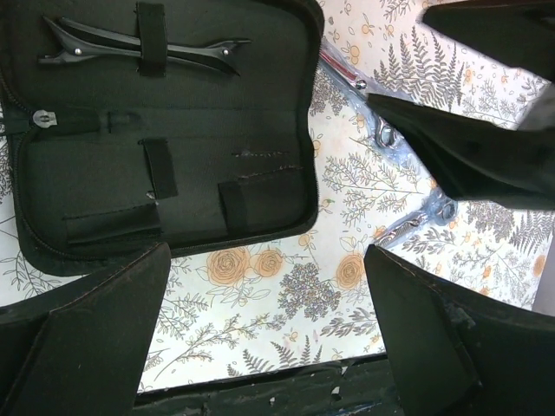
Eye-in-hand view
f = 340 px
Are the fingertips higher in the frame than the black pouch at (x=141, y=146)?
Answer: no
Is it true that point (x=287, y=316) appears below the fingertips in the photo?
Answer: yes
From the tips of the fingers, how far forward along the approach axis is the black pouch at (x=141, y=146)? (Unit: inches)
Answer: roughly 4.0 in
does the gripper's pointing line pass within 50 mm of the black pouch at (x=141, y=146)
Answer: no
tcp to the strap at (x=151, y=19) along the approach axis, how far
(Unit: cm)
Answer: roughly 14.4 cm
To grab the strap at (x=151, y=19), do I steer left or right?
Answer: left
